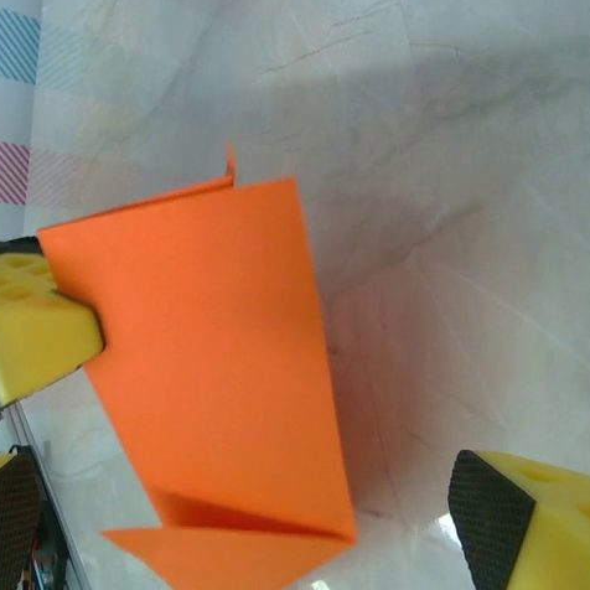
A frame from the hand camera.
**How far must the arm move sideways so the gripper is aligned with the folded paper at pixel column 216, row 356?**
left: 0.3 inches

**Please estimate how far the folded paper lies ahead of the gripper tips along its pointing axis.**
about 1.8 inches

